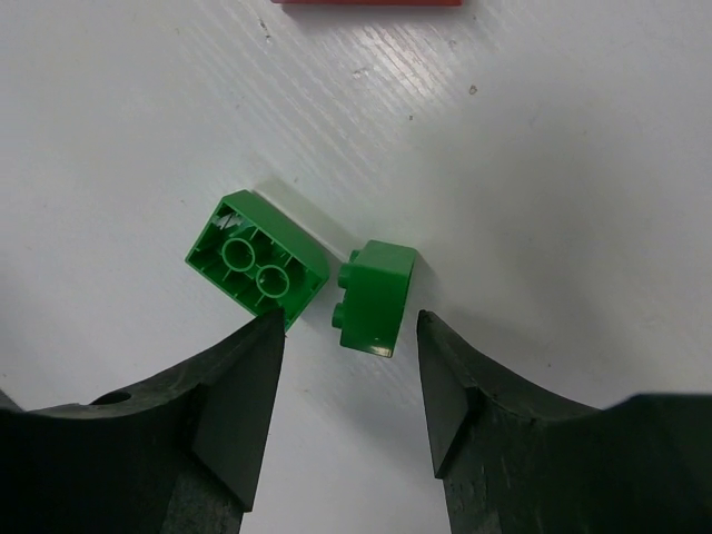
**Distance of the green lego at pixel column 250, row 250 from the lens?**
From the viewpoint of this photo, the green lego at pixel column 250, row 250 is 16.6 centimetres away.

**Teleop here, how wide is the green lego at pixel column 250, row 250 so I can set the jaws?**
In reality, the green lego at pixel column 250, row 250 is 4.6 centimetres wide.

